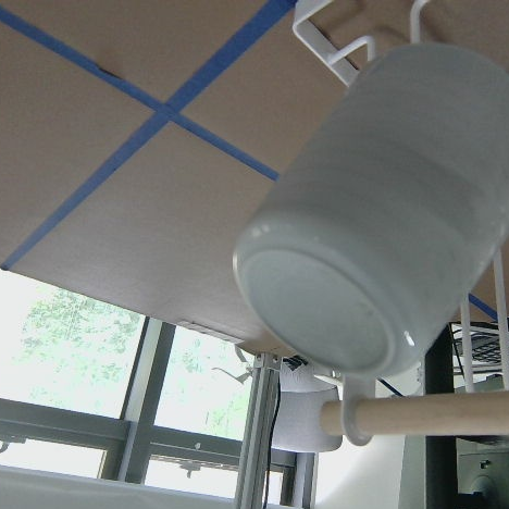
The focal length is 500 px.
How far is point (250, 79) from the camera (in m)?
0.272
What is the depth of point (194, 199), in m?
0.394
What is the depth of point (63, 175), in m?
0.379
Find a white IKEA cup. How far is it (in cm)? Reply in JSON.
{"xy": [361, 252], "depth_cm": 10.9}
